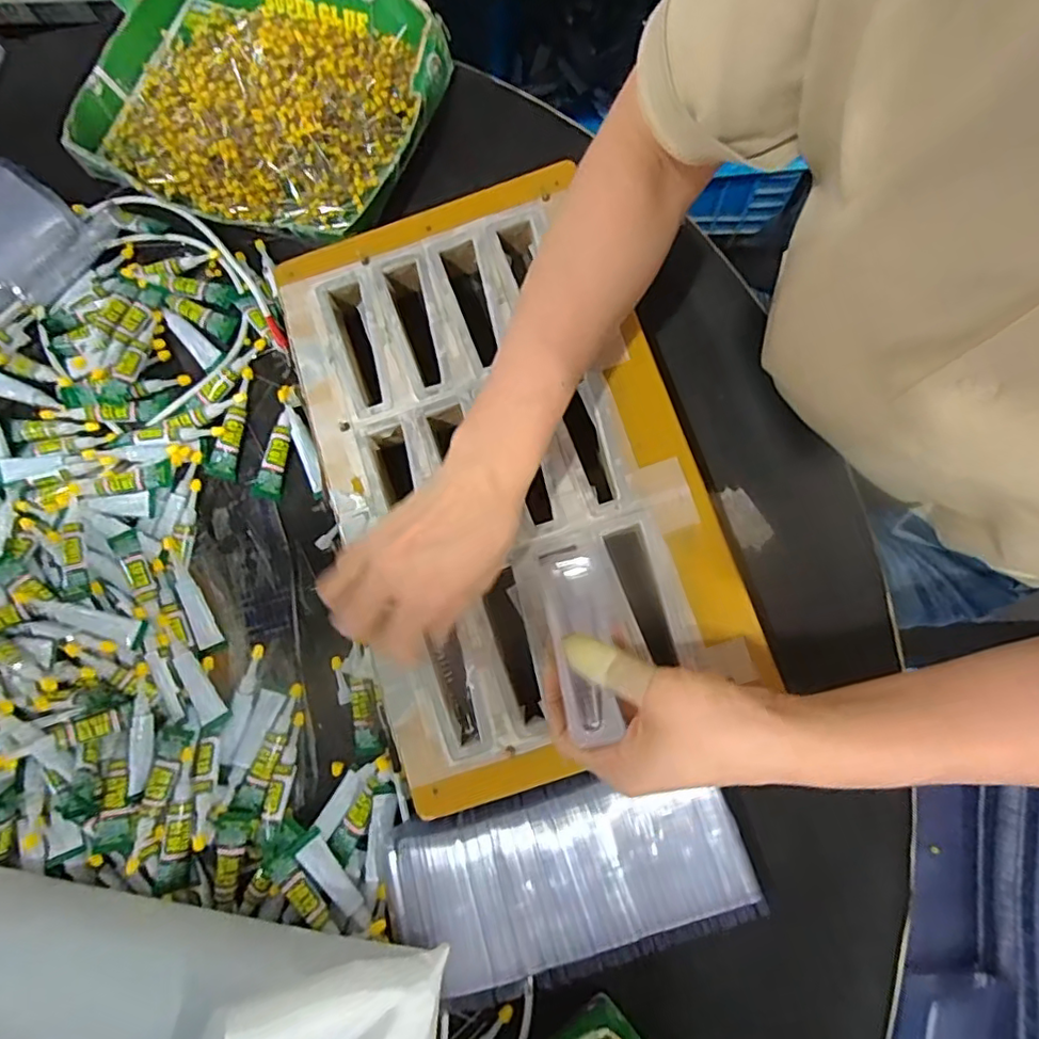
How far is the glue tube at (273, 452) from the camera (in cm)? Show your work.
Edge pixels: (284, 400), (264, 498)
Actual size: about 7.1 cm
Apparent size = sqrt((284 - 264)^2 + (498 - 400)^2) = 100 px
Focal length: about 610 px
Depth = focal length * actual size / apparent size = 610 * 7.1 / 100 = 43.3 cm
